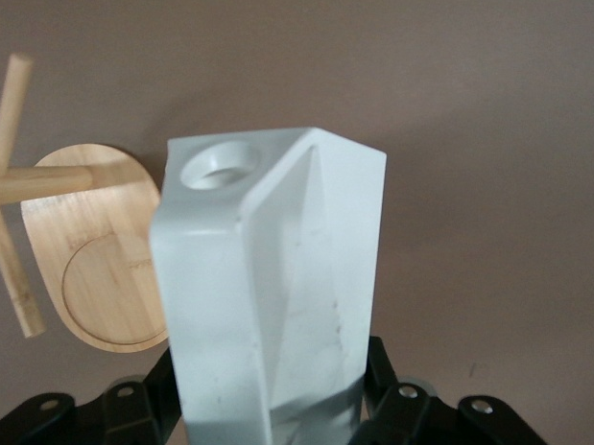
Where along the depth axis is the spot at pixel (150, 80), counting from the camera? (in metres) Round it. 0.36
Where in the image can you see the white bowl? not in the image
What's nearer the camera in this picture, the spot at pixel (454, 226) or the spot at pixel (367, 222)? spot at pixel (367, 222)
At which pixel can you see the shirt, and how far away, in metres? not in this picture
